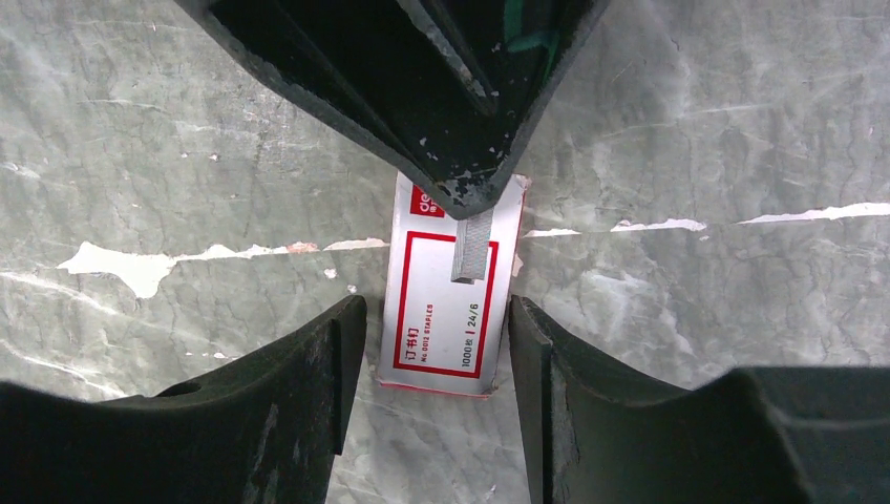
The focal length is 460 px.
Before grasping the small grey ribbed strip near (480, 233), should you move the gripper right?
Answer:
yes
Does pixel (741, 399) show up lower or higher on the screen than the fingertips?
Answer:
lower
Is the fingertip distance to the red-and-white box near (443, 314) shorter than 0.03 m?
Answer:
yes
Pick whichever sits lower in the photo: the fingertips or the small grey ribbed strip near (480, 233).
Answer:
the fingertips
